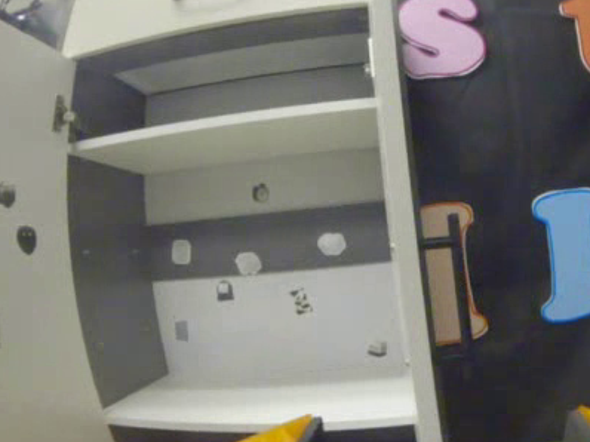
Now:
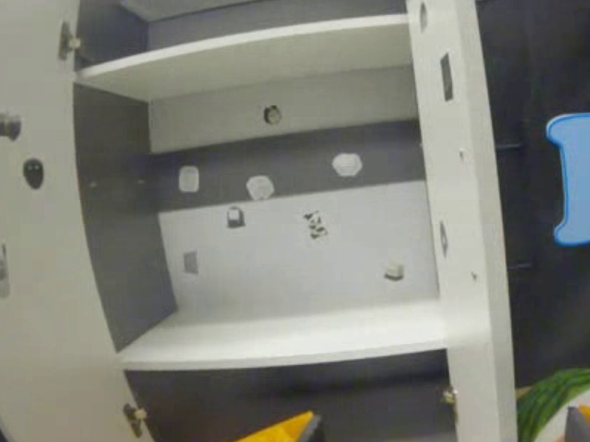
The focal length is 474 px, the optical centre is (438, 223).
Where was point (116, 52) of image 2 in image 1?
[109, 127]
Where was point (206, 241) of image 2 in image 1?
[197, 311]
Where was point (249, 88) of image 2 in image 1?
[239, 165]
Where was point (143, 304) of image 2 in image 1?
[133, 366]
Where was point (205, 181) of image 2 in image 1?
[196, 255]
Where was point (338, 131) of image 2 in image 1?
[323, 211]
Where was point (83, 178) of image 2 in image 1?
[76, 246]
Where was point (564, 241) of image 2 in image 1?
[552, 317]
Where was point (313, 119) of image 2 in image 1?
[299, 198]
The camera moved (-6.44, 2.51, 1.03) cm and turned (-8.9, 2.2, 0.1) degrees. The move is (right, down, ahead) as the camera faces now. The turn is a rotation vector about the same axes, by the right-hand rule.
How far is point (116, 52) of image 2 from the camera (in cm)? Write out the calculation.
Match in image 1: (109, 127)
Lens distortion: too large to triangulate
Depth ≈ 59.8 cm
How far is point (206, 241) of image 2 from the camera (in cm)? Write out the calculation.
Match in image 1: (197, 311)
Lens distortion: too large to triangulate
Depth ≈ 81.0 cm
